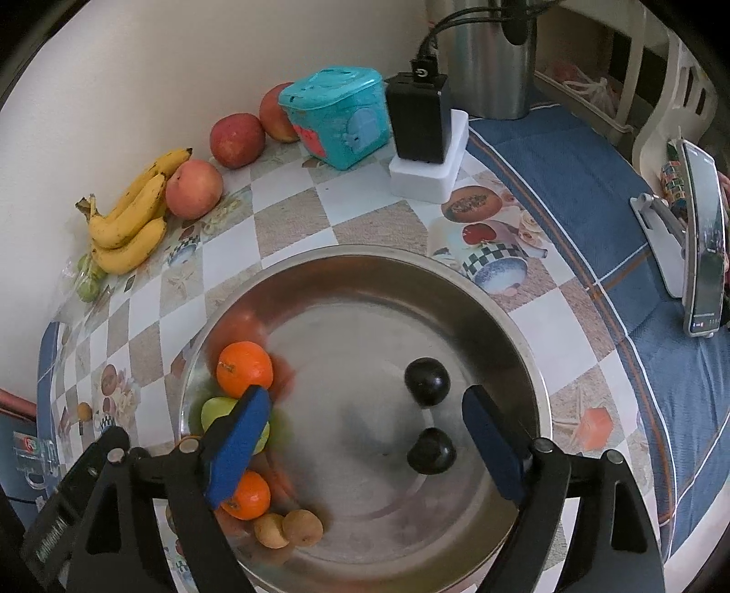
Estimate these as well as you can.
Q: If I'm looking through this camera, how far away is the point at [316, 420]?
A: 172 mm.
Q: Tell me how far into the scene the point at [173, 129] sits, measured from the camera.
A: 267 mm.
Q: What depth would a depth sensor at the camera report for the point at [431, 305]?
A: 167 mm.
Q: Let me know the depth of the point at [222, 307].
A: 180 mm.
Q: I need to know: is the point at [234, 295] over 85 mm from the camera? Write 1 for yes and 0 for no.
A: 1
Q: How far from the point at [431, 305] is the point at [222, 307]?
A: 142 mm.
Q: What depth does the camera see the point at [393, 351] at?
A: 177 mm.
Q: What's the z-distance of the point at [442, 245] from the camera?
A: 198 mm.
